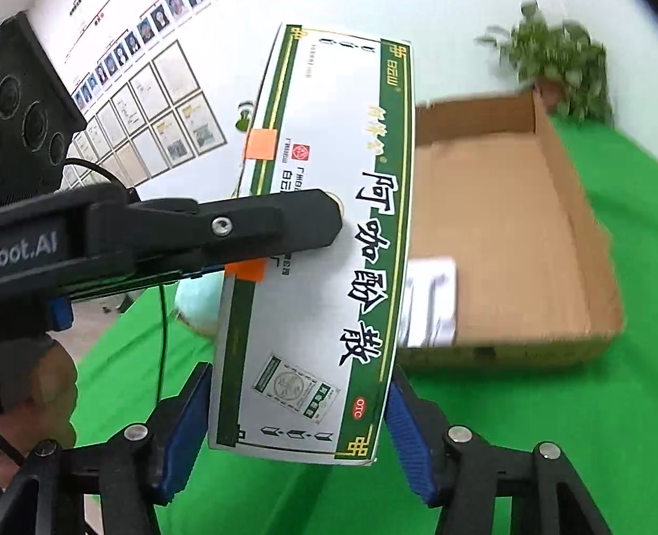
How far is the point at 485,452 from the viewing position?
64 mm

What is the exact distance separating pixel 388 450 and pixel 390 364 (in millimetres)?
161

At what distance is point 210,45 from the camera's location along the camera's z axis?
1.164m

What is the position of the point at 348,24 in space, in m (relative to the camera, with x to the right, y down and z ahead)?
(0.097, -0.905, 0.962)

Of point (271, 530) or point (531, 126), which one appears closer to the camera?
point (271, 530)

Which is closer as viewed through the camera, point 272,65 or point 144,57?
point 272,65

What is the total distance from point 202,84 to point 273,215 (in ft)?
5.302

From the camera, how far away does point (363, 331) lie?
0.103 metres

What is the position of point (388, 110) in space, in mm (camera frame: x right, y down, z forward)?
(23, -58, 110)

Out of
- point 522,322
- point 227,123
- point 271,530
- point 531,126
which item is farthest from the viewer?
point 227,123

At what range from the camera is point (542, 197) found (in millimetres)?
310

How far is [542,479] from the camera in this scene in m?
0.053

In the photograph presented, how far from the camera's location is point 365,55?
111 mm

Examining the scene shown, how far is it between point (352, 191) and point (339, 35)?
0.073 meters

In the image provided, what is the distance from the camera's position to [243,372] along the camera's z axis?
9.7 centimetres

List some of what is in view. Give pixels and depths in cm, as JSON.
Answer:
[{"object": "cardboard box", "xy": [506, 243], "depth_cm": 30.3}]

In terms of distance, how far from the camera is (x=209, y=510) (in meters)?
0.208

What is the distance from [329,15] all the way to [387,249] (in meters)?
1.271
